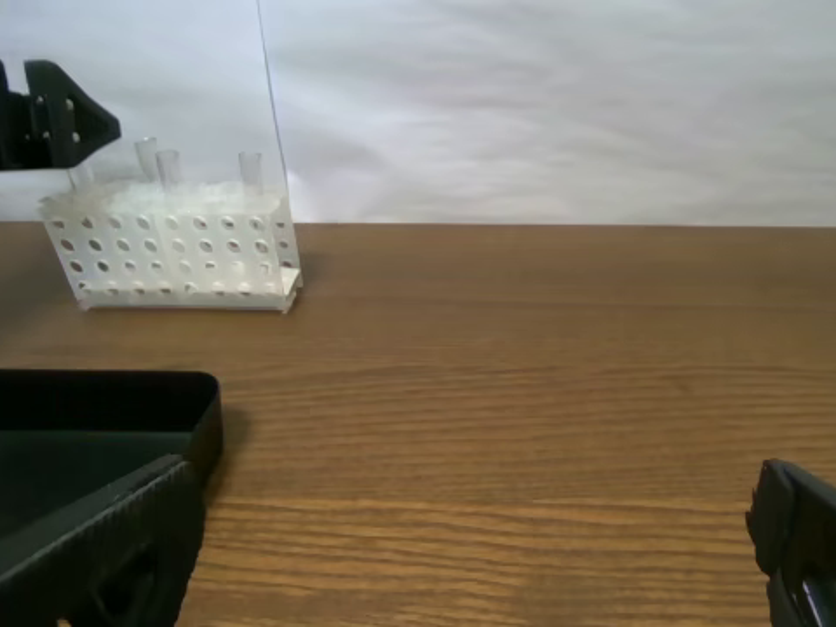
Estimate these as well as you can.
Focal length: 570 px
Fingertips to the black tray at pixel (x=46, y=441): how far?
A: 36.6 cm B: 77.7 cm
A
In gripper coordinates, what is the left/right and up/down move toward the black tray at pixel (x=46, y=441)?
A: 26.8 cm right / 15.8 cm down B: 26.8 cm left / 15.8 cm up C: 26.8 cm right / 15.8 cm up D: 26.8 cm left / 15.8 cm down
D
